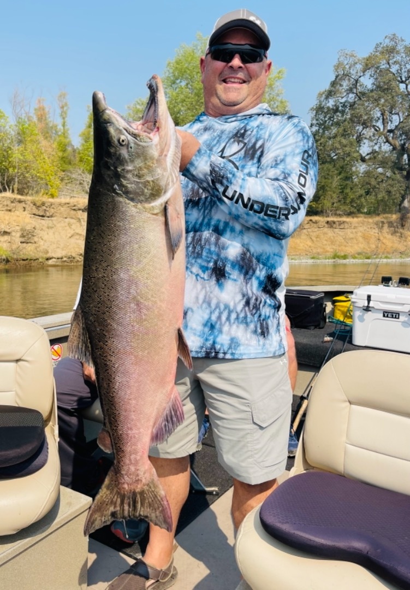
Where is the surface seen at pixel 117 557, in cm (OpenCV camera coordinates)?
(-48, 143, 256)

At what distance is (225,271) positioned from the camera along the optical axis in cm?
198

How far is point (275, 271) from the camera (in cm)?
201

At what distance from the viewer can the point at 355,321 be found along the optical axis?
4.46 metres

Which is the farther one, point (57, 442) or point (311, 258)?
point (311, 258)

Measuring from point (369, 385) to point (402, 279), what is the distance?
13.0 feet

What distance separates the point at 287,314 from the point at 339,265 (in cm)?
3138

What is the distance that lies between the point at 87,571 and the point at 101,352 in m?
1.35

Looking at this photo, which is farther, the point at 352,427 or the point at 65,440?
the point at 65,440

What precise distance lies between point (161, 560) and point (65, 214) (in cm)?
3108

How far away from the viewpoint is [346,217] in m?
45.1

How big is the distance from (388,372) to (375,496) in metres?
0.50

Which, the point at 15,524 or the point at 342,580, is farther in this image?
the point at 15,524

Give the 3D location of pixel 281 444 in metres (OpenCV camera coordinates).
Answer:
(0.34, 0.66, 2.08)

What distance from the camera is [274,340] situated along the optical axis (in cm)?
204

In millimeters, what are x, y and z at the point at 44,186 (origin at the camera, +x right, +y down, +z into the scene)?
(-13100, -8845, 38375)

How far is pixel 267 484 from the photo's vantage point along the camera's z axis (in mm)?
2102

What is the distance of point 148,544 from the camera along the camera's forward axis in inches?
92.3

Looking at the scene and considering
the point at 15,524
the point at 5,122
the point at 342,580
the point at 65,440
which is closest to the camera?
the point at 342,580

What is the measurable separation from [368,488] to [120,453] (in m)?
1.02

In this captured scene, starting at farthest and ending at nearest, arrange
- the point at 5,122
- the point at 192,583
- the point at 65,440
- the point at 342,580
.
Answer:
the point at 5,122 > the point at 65,440 > the point at 192,583 > the point at 342,580

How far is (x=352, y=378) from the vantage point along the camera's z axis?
2.11 meters

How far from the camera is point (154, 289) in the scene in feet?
5.37
